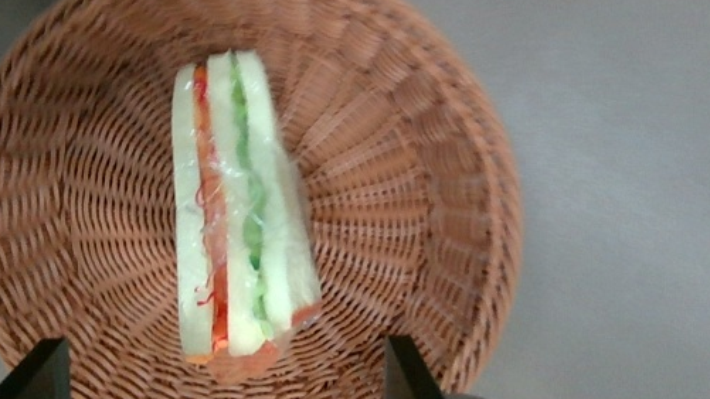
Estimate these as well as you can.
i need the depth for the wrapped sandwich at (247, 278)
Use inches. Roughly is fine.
9 in
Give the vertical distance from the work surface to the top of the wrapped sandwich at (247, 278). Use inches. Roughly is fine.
5 in
